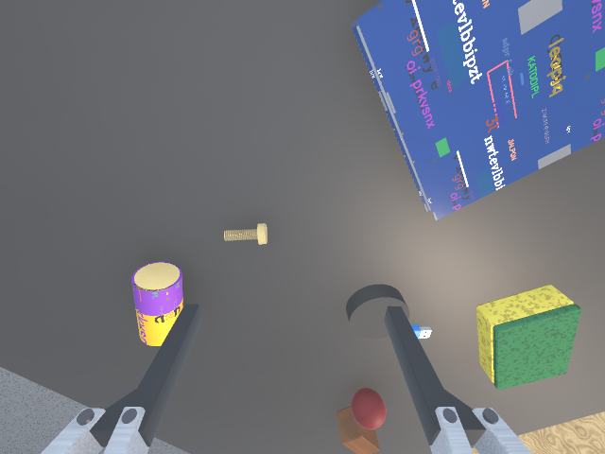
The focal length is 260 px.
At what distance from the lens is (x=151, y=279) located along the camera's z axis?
0.186m

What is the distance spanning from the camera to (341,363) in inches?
11.25

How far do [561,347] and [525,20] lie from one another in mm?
277

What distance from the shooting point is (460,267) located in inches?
8.79

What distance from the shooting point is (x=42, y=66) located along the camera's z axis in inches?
5.40

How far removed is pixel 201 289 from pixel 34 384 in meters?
2.380

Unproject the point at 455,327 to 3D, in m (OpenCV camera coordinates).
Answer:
(0.158, 0.104, 0.264)

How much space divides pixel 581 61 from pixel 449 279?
0.165 m

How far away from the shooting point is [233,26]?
0.133m

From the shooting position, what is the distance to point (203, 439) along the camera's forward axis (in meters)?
0.360

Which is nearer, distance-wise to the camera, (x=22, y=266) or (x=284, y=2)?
(x=284, y=2)

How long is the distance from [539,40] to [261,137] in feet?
0.507

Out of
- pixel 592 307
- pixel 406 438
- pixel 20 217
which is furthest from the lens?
pixel 406 438

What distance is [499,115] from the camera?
147 mm

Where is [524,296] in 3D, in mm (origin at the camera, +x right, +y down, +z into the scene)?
(206, 64, 237)

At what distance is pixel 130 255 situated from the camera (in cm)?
20.0

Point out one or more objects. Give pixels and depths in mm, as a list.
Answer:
- sponge (527, 336): 228 mm
- book (485, 88): 140 mm
- cap (372, 309): 221 mm
- bolt (249, 234): 184 mm
- battery (157, 300): 182 mm
- ball (368, 409): 282 mm

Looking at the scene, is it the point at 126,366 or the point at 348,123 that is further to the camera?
the point at 126,366
